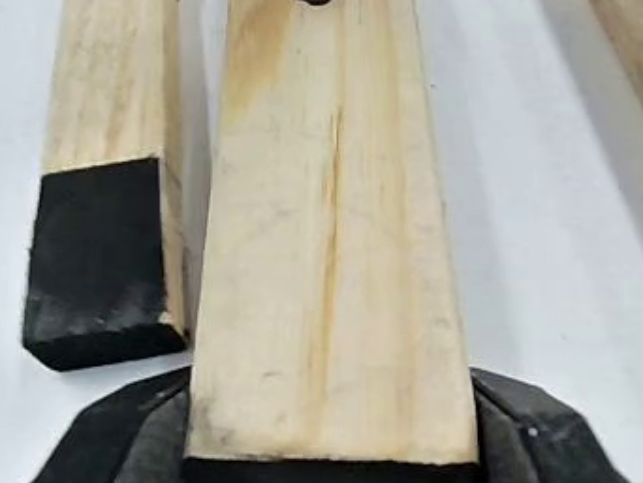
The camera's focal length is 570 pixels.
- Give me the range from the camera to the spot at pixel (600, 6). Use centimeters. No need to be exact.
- Approx. 14cm
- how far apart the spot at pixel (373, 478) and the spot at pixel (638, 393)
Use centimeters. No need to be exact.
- Approx. 5cm
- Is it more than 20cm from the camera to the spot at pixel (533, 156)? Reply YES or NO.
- NO
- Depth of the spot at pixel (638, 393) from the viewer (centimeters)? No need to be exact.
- Approx. 9cm
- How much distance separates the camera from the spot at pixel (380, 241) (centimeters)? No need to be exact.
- Approx. 9cm
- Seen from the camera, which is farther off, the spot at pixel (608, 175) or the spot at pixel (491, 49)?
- The spot at pixel (491, 49)
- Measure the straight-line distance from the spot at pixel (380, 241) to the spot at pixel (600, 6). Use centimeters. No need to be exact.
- Approx. 9cm
